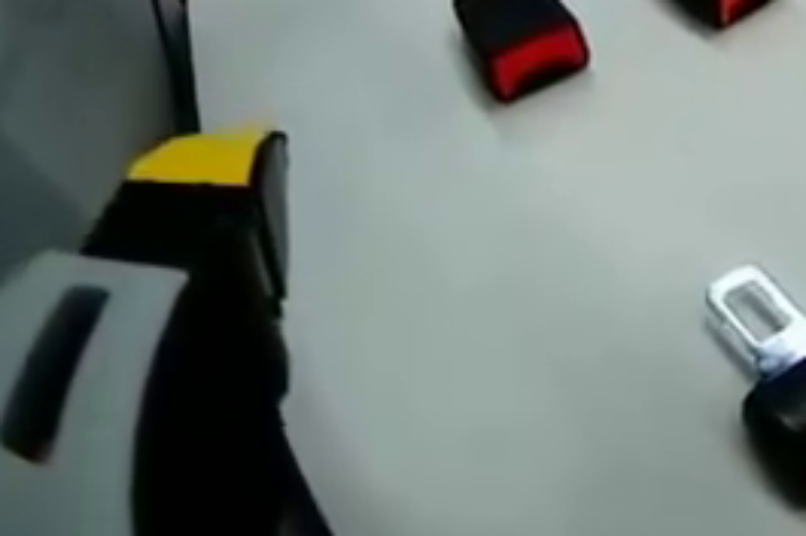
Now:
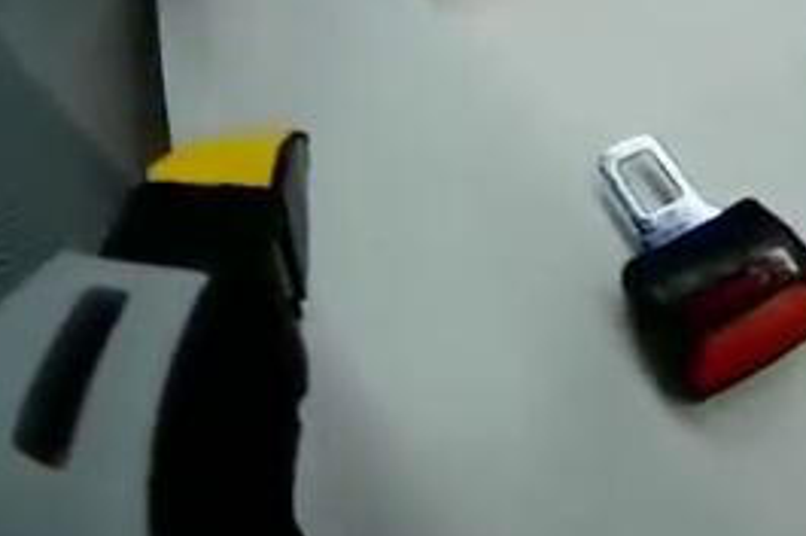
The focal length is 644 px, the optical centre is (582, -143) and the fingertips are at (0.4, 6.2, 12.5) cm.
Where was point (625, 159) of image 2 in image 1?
[730, 292]
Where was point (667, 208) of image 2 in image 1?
[779, 335]
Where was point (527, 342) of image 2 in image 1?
[646, 474]
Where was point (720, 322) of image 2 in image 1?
out of view
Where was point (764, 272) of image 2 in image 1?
out of view
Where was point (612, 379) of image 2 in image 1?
[734, 494]
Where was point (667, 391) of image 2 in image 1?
[792, 502]
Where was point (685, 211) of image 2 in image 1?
[798, 337]
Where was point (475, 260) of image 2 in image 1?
[583, 400]
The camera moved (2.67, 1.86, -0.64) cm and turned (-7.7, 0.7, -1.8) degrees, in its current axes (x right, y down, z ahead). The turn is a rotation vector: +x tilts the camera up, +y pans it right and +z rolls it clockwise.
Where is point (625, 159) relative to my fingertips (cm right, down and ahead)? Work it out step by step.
Same point in image 1: (730, 292)
Lens distortion: too large to triangulate
Depth by eye: about 19.6 cm
Right of the camera: about 1.4 cm
Down from the camera: about 10.0 cm
From the fingertips = (right, down, depth) - fingertips = (1.4, 10.0, 19.6) - (0.4, 6.2, 12.5) = (1.0, 3.8, 7.1) cm
Is that point where the fingertips would close? no
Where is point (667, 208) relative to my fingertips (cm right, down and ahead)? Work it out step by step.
Same point in image 1: (779, 335)
Lens distortion: too large to triangulate
Depth by eye: about 17.7 cm
Right of the camera: about 2.6 cm
Down from the camera: about 10.9 cm
From the fingertips = (right, down, depth) - fingertips = (2.6, 10.9, 17.7) - (0.4, 6.2, 12.5) = (2.2, 4.7, 5.2) cm
Is that point where the fingertips would close? no
